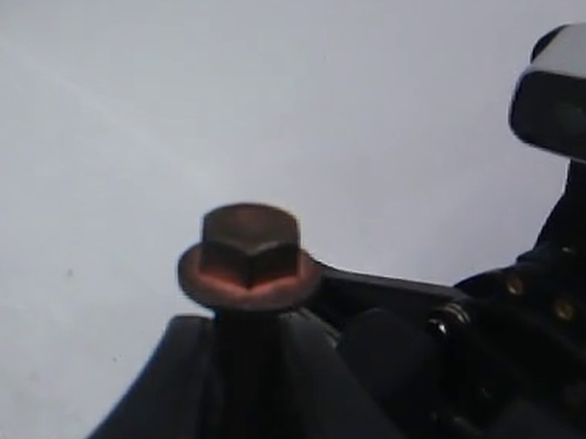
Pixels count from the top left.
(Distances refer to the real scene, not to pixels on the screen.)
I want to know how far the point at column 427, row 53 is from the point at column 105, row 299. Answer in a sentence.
My estimate is 369 millimeters.

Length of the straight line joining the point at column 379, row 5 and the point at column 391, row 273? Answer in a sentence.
It's about 261 millimeters.

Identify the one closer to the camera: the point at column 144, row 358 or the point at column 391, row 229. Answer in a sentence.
I'd say the point at column 144, row 358.

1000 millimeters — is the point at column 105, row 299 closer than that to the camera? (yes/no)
Yes.

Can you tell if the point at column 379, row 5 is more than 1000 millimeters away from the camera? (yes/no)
No.

